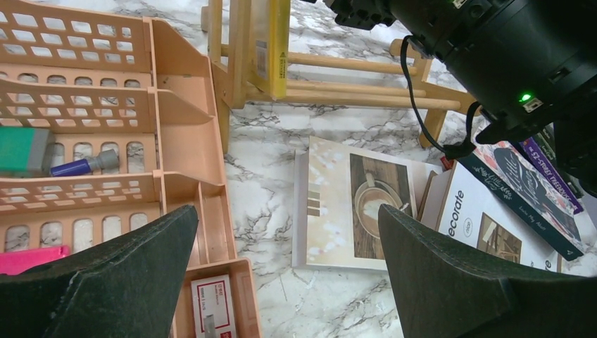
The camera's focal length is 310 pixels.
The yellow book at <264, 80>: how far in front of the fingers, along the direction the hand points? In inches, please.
6
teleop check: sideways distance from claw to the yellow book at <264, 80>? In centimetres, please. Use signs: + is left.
+2
